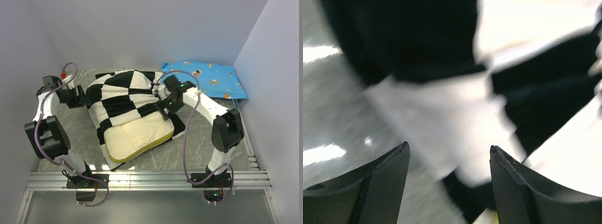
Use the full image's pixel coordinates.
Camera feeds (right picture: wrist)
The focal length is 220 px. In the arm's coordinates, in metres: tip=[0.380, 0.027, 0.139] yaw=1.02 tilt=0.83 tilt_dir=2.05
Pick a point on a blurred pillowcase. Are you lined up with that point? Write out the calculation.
Blurred pillowcase: at (447, 106)
Going straight down, the gripper lands at: (402, 120)
Error right in the picture ≈ 0.054 m
Error up in the picture ≈ 0.015 m
Picture right, in the arm's axes = (cos(yaw), sin(yaw)) = (cos(1.02), sin(1.02)) = (0.523, 0.852)
Picture up, in the arm's axes = (-sin(yaw), cos(yaw)) = (-0.852, 0.523)
Move = error right × picture right + error up × picture up = 0.054 × (0.523, 0.852) + 0.015 × (-0.852, 0.523) = (0.015, 0.054) m
Goal = tip + move = (0.380, 0.027) + (0.015, 0.054) = (0.395, 0.081) m
Distance to move = √(0.015² + 0.054²) = 0.056 m
Lined up (within 0.02 m)? 0.056 ≥ 0.02, so no
